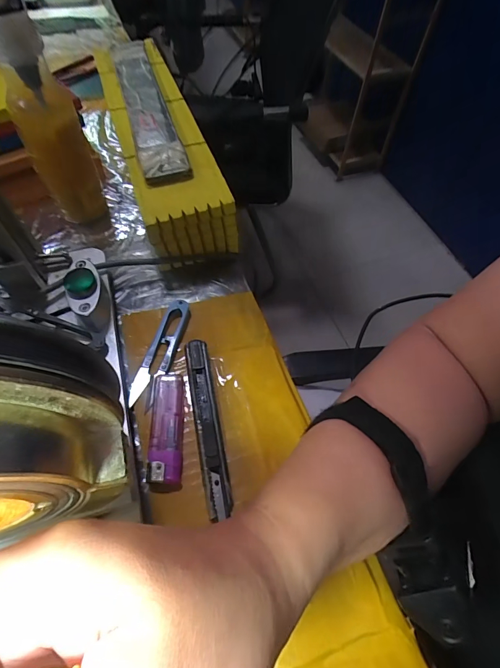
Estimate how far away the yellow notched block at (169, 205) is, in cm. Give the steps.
Endpoints: (144, 39), (215, 254)
Actual size: about 26.1 cm
Size in the image = sqrt((215 - 144)^2 + (254 - 39)^2) = 226 px
Focal length: about 360 px
Distance from the camera = focal length * actual size / size in the image = 360 * 26.1 / 226 = 41.6 cm
